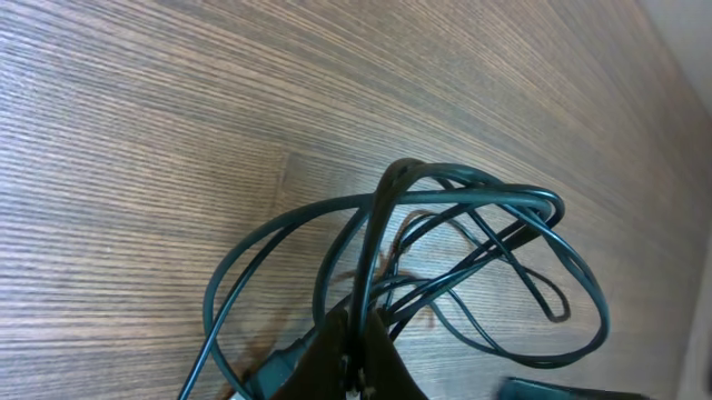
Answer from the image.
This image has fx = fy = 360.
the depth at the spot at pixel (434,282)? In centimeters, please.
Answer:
25.0
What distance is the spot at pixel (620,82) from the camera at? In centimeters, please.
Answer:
39.7
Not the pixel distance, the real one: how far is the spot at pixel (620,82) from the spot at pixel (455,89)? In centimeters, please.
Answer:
27.7
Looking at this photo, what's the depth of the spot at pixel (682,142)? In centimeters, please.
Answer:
54.9
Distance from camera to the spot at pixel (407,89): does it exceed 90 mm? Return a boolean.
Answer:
True
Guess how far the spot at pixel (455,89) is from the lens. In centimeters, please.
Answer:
24.7
